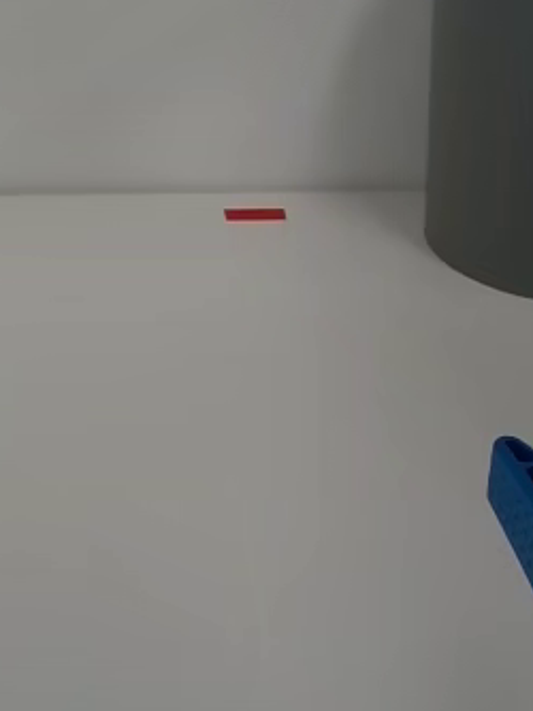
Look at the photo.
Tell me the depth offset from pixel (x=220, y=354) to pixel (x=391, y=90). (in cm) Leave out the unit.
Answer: 15.2
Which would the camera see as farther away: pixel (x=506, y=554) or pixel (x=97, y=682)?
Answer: pixel (x=506, y=554)
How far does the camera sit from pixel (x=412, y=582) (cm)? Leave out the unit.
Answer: 36.0
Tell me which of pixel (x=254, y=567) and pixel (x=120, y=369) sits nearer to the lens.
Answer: pixel (x=254, y=567)
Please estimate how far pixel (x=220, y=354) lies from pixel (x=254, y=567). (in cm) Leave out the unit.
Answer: 14.9
